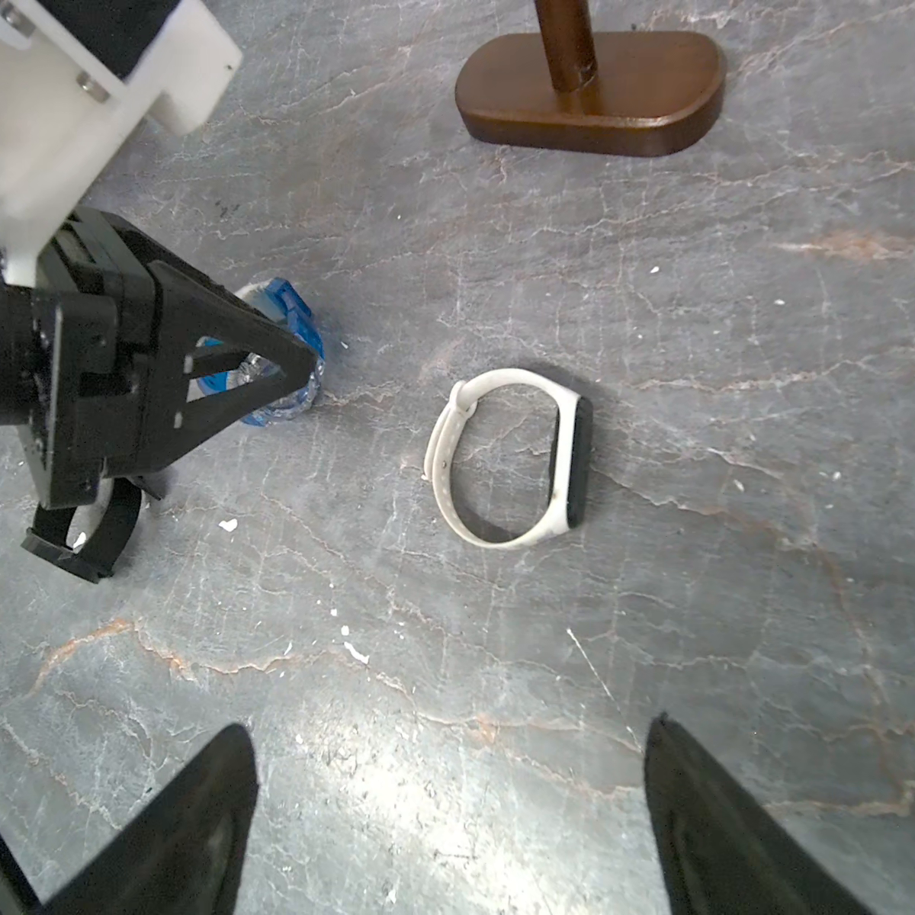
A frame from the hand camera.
**Question:** How far forward must the end effector still travel before its fingertips come level with the dark brown wooden stand @ (632, 100)? [millimetres] Just the number.
**Answer:** 192

**Question:** How far forward must the end effector still travel before its fingertips come level with the white watch @ (576, 414)? [millimetres] Just the number.
**Answer:** 110

**Question:** left or right of the jaws: the white watch @ (576, 414)
**Answer:** right

**Question:** how much do we shift the wrist sideways to center the fingers on the dark brown wooden stand @ (632, 100)
[millimetres]
**Answer:** right by 74

